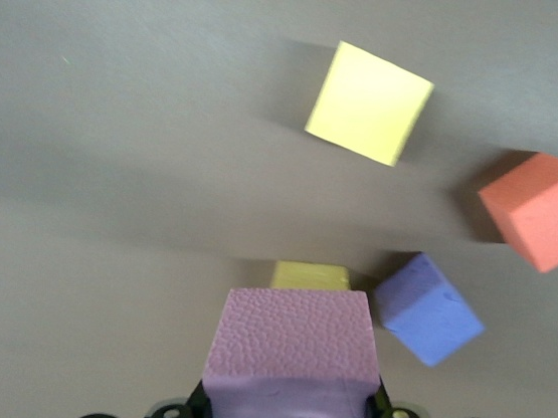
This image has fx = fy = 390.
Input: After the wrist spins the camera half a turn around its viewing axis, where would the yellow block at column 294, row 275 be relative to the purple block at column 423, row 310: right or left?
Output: right
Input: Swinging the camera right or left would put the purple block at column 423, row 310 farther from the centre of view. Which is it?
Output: left
